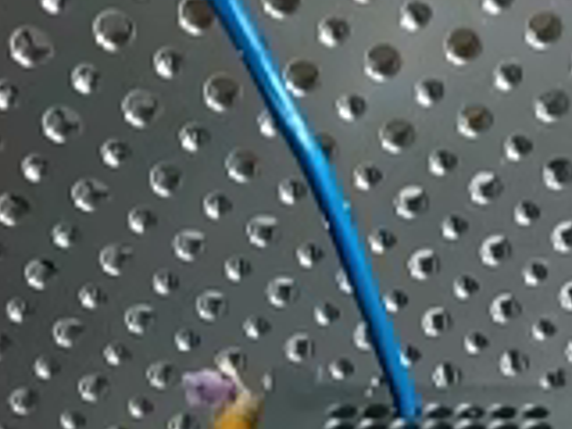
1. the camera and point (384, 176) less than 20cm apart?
No
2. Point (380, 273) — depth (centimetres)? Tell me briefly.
Along the camera's viewing axis, point (380, 273) is 29.6cm out.
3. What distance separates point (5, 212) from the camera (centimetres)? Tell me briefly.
The camera sees point (5, 212) at a depth of 29.1cm.
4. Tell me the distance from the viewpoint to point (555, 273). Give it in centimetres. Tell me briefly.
From the viewpoint of this photo, point (555, 273) is 29.5cm away.
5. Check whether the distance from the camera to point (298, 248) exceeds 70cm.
No
